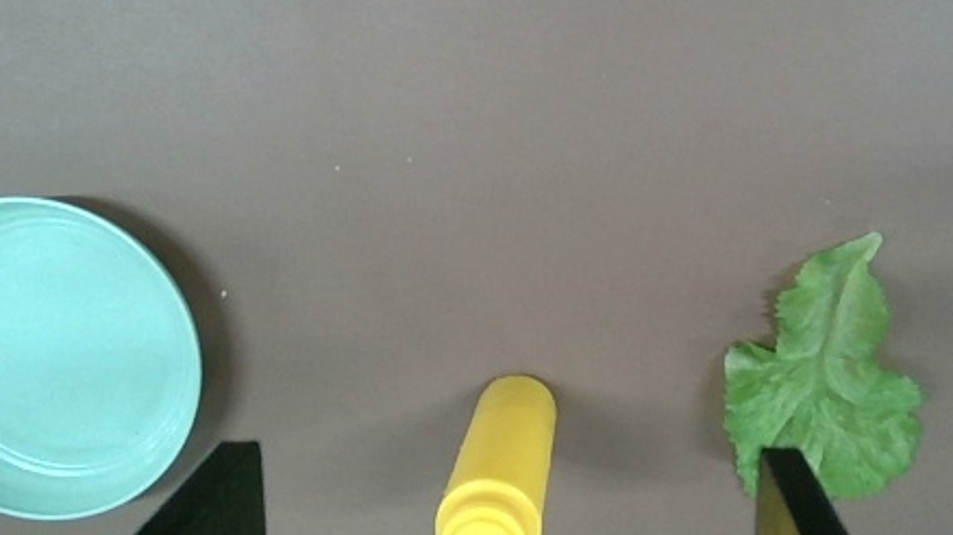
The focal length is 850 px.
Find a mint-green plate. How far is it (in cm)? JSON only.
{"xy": [33, 340], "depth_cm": 51.1}
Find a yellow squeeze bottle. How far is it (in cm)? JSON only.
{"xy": [492, 503], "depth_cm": 36.8}
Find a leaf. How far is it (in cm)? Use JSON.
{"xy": [817, 394], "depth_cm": 48.7}
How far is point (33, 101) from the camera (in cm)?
49.6
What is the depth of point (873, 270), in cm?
48.9
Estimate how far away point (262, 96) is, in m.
0.490
